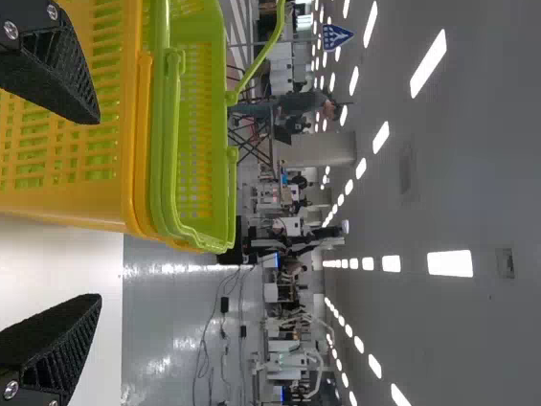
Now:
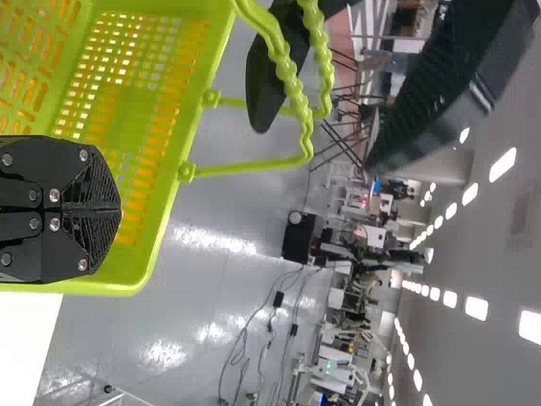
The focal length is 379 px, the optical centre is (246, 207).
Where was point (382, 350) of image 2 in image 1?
[322, 329]
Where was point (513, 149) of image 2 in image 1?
[386, 123]
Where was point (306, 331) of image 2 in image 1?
[254, 330]
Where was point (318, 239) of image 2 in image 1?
[247, 238]
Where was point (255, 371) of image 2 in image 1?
[220, 379]
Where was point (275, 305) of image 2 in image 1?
[223, 311]
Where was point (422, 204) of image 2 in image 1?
[322, 188]
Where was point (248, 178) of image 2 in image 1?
hidden
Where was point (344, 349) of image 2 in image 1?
[289, 337]
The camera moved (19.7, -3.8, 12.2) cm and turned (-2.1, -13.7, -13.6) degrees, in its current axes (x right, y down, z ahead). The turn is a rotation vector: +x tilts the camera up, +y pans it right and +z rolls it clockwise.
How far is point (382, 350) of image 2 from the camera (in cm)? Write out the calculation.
Same point in image 1: (322, 329)
Lens distortion: small
Without the rotation = (322, 329) rotated by (2.1, 13.7, 13.6) degrees = (388, 348)
Parallax in x = 388 - 382 = 6 px, too small to triangulate
Depth by eye ≈ 892.3 cm
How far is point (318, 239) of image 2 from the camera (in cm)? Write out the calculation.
Same point in image 1: (247, 238)
Lens distortion: small
Without the rotation = (247, 238) rotated by (2.1, 13.7, 13.6) degrees = (332, 235)
Parallax in x = 332 - 318 = 14 px
Pixels from centre = 332 - 246 = 86 px
Depth = (focal length * move right - pixels from centre * move ahead) / parallax = (379 * 19.7 - 86 * 12.2) / 14 = (7466.3 - 1049.2) / 14 = 6417.1 / 14 = 458.4 cm
